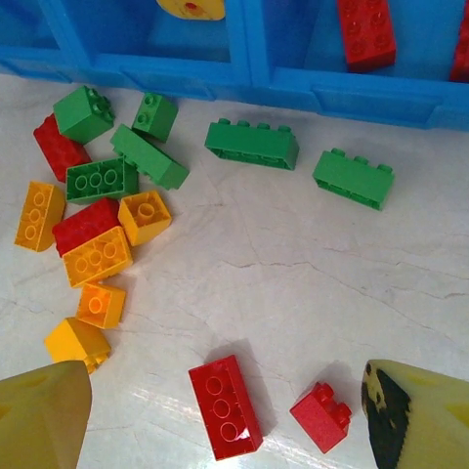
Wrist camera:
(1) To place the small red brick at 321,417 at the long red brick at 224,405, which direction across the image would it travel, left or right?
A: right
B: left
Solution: B
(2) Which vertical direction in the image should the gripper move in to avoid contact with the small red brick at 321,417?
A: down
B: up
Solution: B
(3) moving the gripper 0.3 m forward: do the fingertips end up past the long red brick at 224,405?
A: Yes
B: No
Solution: A
